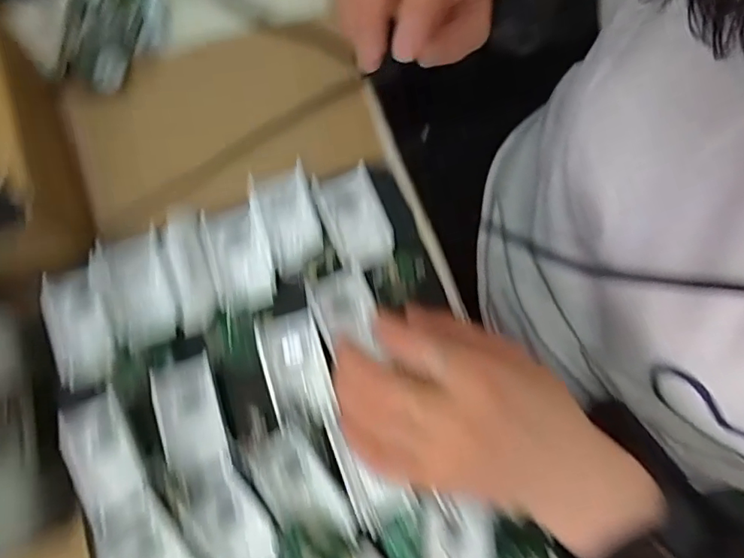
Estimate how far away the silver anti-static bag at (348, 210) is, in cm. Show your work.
Edges: (337, 175), (375, 267)
Actual size ≈ 6.3 cm
Apparent size = √((375 − 337)² + (267 − 175)²) = 100 px
Focal length ≈ 520 px
Depth = focal length × actual size ÷ apparent size = 520 × 6.3 ÷ 100 = 32.8 cm
